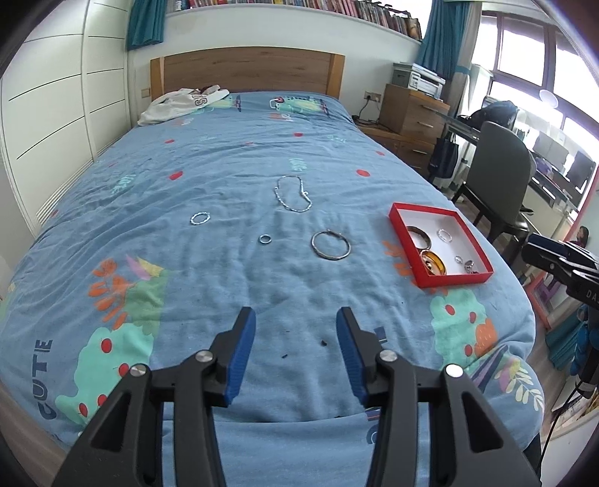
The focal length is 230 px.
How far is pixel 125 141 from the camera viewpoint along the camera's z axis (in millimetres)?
816

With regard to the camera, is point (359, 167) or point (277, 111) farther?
point (277, 111)

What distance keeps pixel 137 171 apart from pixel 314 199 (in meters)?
0.555

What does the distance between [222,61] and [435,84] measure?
1.780m

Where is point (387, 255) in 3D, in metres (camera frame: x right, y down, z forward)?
(0.167, 0.005, 0.399)

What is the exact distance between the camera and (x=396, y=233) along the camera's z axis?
17.97 inches

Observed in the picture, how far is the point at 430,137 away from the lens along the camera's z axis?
1595 mm

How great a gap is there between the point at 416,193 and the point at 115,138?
6.534ft

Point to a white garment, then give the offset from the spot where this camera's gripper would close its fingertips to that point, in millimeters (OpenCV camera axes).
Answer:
[180,103], offset (-734, -973, 958)

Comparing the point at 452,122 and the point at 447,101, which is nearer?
the point at 452,122

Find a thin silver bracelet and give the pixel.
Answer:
(199, 218)

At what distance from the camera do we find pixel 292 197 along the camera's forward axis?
49.9cm

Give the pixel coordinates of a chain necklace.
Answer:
(293, 194)

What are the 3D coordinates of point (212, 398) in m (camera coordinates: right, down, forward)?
(-0.029, 0.050, 0.063)

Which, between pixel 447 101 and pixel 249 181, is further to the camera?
pixel 447 101

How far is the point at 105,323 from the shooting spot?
0.247m

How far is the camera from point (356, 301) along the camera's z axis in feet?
1.077

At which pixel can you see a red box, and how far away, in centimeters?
(449,277), 34.6 centimeters

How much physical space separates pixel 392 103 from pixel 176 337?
216.4cm

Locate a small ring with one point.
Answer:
(265,239)

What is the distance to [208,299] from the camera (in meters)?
0.308

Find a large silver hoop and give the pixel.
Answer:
(330,244)

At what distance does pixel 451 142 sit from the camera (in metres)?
1.400
